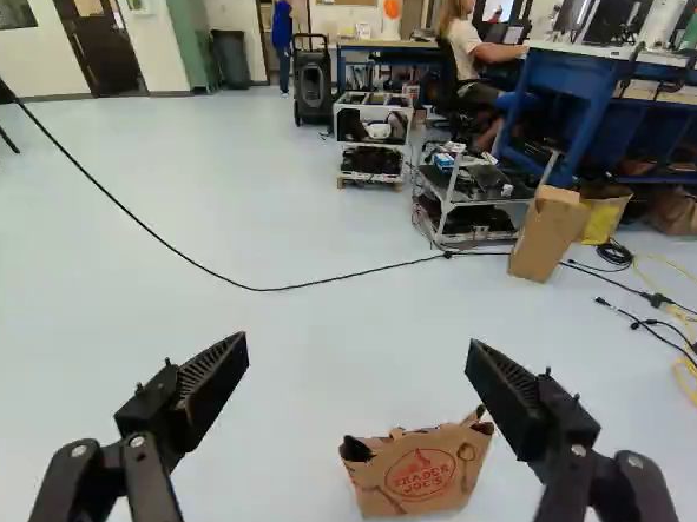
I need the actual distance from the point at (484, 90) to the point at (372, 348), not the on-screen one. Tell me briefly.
Best guess: 250.9 centimeters.

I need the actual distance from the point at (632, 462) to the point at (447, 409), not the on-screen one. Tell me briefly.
Best guess: 101.2 centimeters.

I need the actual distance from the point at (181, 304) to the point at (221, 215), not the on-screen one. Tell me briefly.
Best guess: 84.5 centimeters.

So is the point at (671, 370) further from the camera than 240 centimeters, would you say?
No

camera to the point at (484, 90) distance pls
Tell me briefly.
Estimated at 247.9 centimeters.

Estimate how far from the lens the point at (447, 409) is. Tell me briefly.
About 95.6 centimeters from the camera.

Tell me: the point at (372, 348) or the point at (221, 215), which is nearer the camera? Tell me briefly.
The point at (372, 348) is closest.

